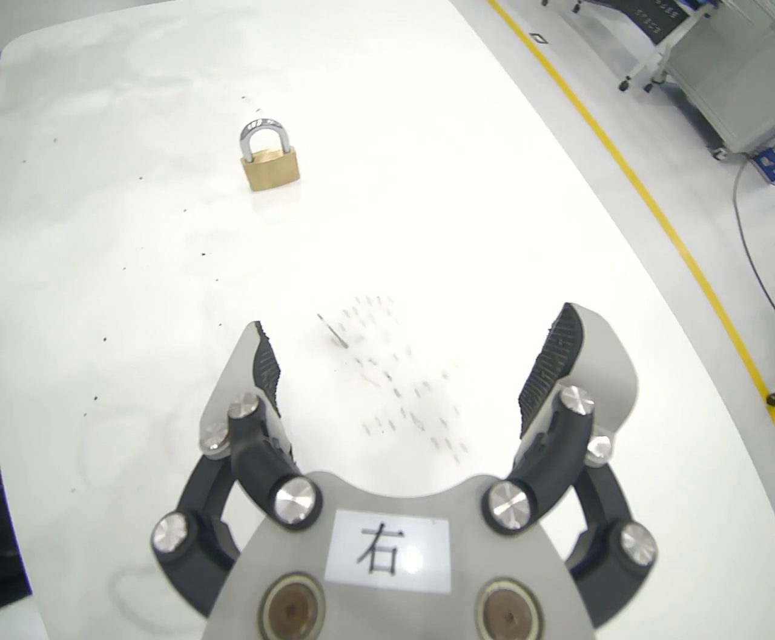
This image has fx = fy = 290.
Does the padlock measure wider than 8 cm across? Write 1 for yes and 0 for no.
0
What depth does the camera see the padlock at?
Around 24.0 cm
